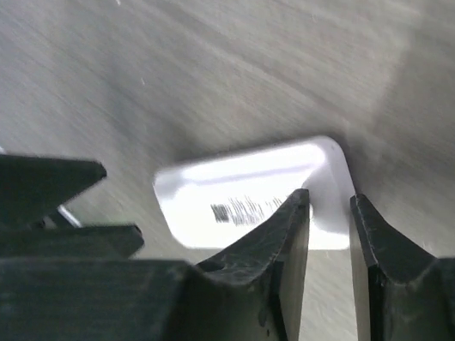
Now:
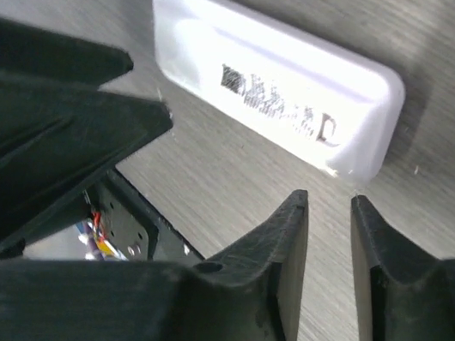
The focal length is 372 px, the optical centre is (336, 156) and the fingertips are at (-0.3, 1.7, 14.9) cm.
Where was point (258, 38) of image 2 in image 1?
[228, 171]
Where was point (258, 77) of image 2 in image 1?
[235, 198]
